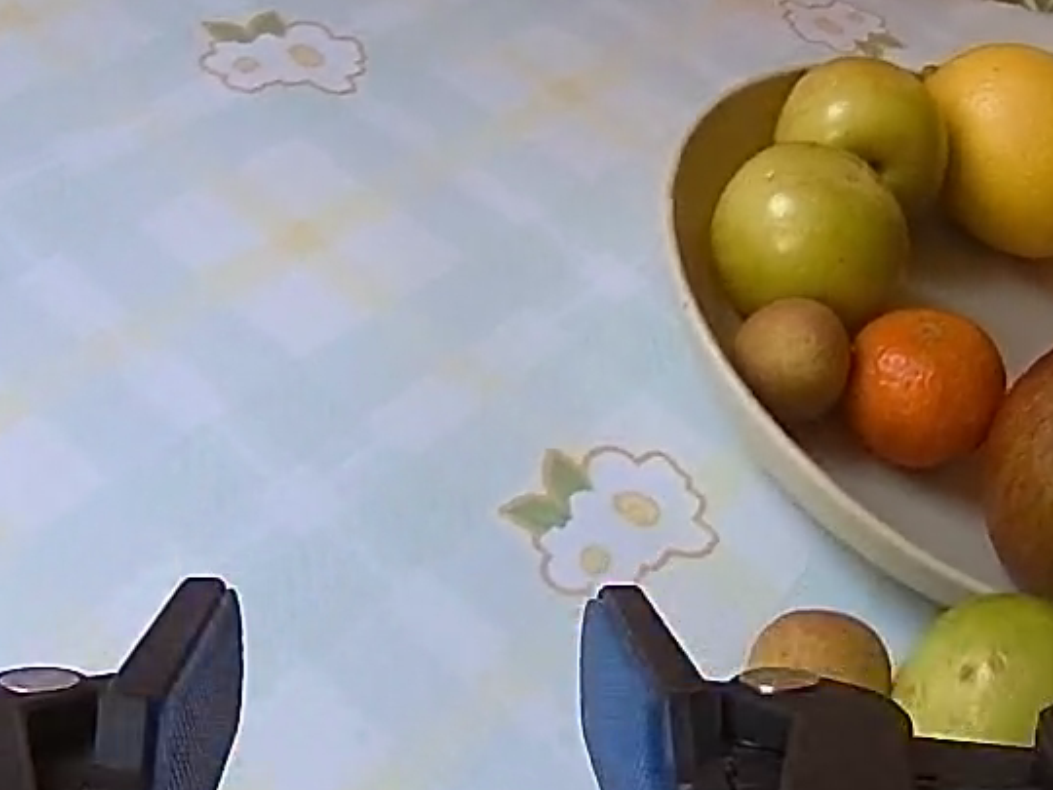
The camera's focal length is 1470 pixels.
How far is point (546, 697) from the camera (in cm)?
26.0
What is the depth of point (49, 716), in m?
0.099
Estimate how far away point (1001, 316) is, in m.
0.364
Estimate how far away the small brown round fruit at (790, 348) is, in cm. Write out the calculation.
Actual size ≈ 2.6 cm
Edge pixels: (761, 309), (834, 406)
Apparent size = √((834 − 761)² + (406 − 309)²) = 121 px
Distance from the camera = focal length × actual size ÷ apparent size = 1470 × 2.6 ÷ 121 = 31.6 cm
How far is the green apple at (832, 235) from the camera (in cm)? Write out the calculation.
Actual size ≈ 4.7 cm
Edge pixels: (710, 222), (910, 244)
Apparent size = √((910 − 710)² + (244 − 222)²) = 201 px
Distance from the camera = focal length × actual size ÷ apparent size = 1470 × 4.7 ÷ 201 = 34.4 cm
